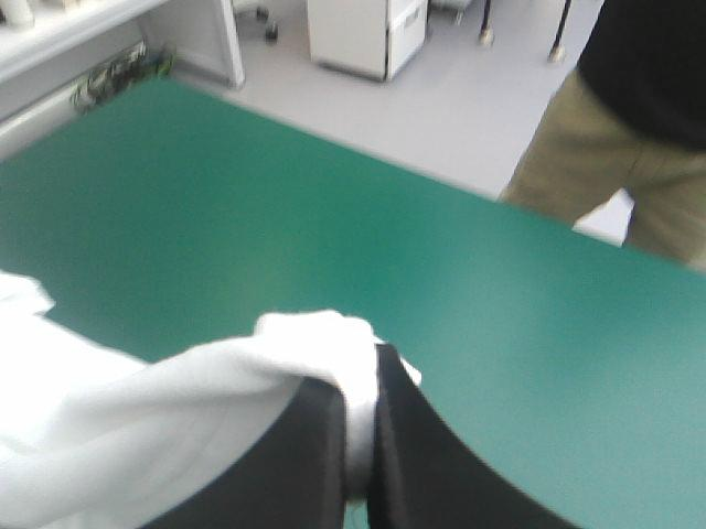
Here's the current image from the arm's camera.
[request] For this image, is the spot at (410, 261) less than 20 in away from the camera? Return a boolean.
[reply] False
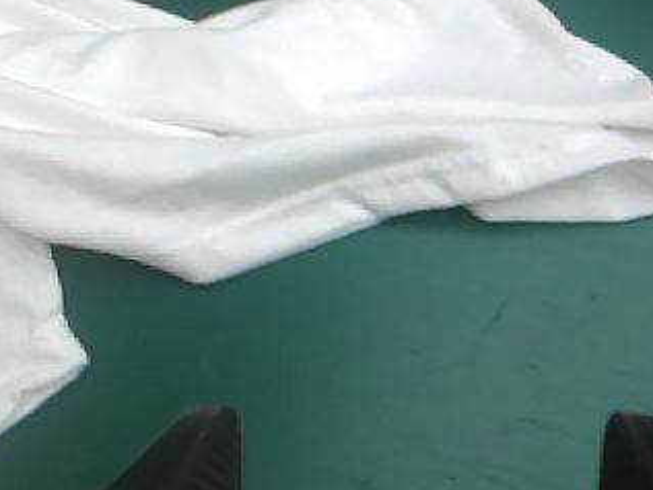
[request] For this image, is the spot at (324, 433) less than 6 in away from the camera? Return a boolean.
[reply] False
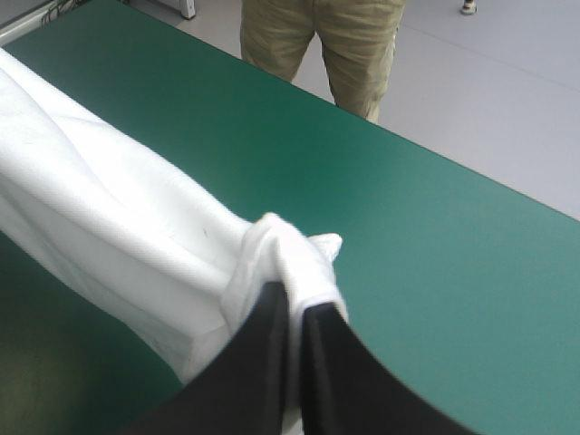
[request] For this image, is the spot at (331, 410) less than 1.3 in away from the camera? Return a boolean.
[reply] False
